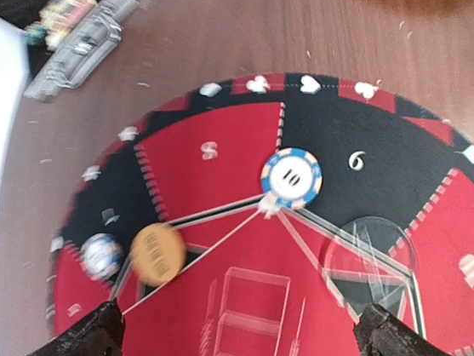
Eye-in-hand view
* **left or right from the jaws to the glossy blue-and-cream round poker chip:** right
* **end effector approach distance the glossy blue-and-cream round poker chip:** 4 inches
